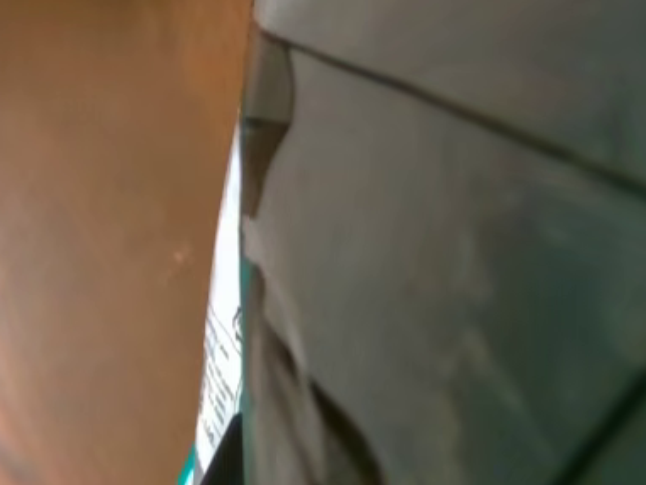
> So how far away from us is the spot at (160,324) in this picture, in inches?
12 inches
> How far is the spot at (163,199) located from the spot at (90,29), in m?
0.11 meters
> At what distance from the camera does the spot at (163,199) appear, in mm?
322 millimeters
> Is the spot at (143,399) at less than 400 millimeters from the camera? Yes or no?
Yes
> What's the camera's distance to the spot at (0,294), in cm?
28 centimeters
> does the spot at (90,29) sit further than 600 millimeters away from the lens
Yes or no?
No
